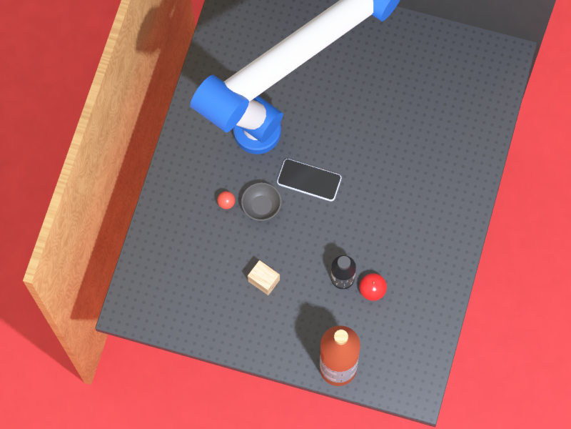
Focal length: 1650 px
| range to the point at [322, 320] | 3.9 m. |
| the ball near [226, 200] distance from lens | 4.0 m. |
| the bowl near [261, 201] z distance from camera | 4.0 m. |
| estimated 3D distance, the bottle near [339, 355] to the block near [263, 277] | 0.4 m. |
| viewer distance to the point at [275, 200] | 4.0 m. |
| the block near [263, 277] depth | 3.9 m. |
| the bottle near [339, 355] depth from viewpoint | 3.6 m. |
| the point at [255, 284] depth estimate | 3.9 m. |
